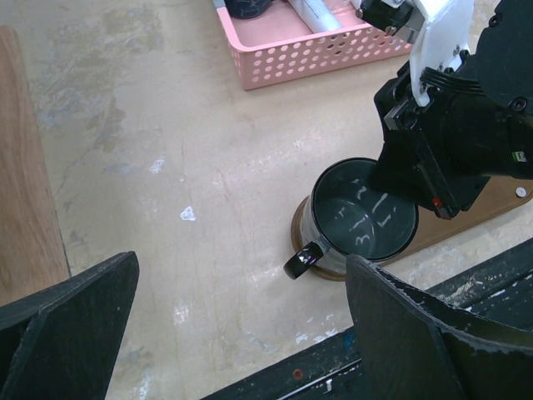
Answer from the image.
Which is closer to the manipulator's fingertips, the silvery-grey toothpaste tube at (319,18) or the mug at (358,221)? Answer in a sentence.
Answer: The hand is nearer to either the silvery-grey toothpaste tube at (319,18) or the mug at (358,221), and that one is the mug.
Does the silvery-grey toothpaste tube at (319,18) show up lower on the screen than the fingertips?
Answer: No.
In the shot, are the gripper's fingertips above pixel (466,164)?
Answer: No.
